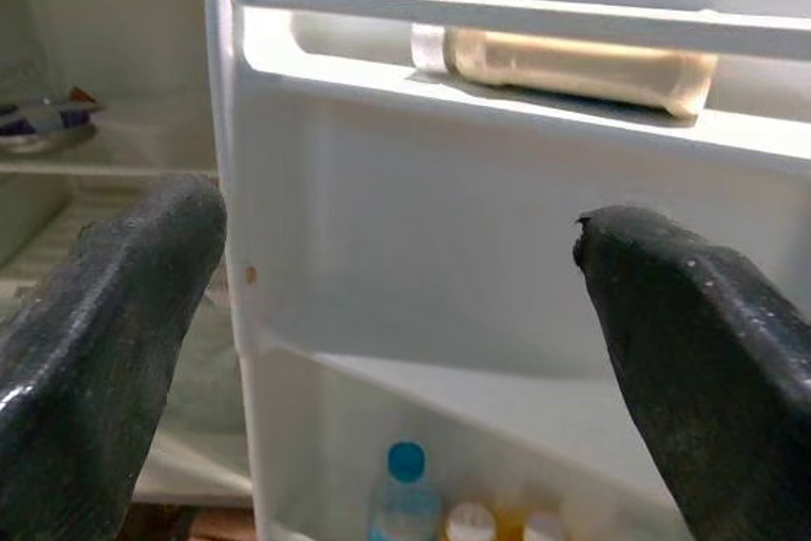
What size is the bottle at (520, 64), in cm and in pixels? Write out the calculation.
Actual span ≈ 13.4 cm
Edges: (412, 52), (708, 87)
Span in the image = √((708 − 412)² + (87 − 52)²) = 298 px
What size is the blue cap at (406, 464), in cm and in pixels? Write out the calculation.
Actual span ≈ 3.0 cm
Edges: (406, 443), (406, 482)
Span in the image = 482 − 443 = 39 px
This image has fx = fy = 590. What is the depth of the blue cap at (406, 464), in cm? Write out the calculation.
Depth = focal length × actual span / span in the image = 590 × 3.0 / 39 = 45.4 cm
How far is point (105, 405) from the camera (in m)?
0.064
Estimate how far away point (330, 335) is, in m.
0.436
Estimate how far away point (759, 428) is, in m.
0.060
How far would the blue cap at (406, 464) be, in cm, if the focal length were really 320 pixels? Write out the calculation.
Depth = focal length × actual span / span in the image = 320 × 3.0 / 39 = 24.6 cm
